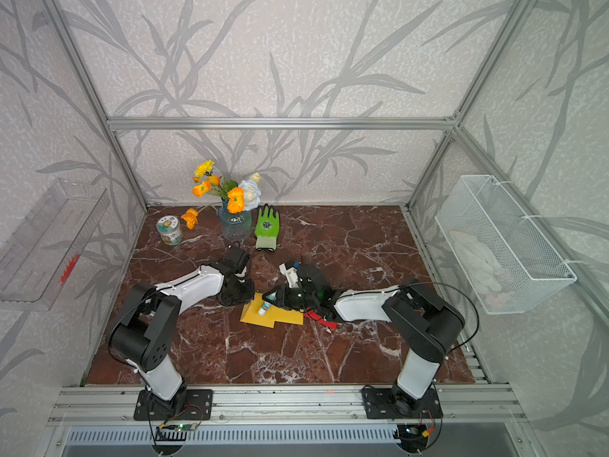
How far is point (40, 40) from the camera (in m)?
0.70
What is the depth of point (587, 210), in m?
0.59
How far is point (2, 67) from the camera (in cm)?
60.7
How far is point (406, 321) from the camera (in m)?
0.48
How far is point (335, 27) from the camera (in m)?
0.77
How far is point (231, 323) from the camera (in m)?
0.90
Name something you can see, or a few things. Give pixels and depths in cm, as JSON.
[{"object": "aluminium front rail", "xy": [470, 405], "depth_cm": 76.5}, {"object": "orange yellow artificial flowers", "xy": [244, 195], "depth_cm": 79.7}, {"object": "white wire mesh basket", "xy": [504, 268], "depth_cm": 77.7}, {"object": "green work glove", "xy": [267, 230], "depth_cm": 113.8}, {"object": "blue glass vase", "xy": [239, 225], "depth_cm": 103.4}, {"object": "white cloth in basket", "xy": [483, 270], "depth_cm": 77.0}]
